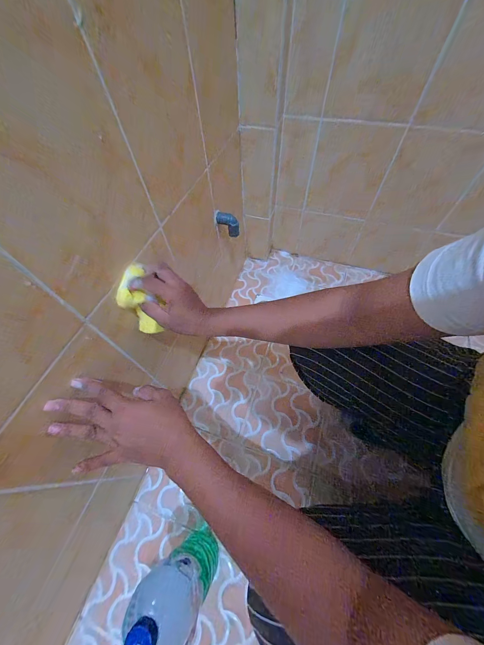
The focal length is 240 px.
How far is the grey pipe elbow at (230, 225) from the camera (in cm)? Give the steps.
Opposite edges: (215, 212), (239, 233)
True span ≈ 8.5 cm
Apparent span = √((239 − 215)² + (233 − 212)²) = 32 px
Depth = focal length × true span / apparent span = 240 × 8.5 / 32 = 63.8 cm
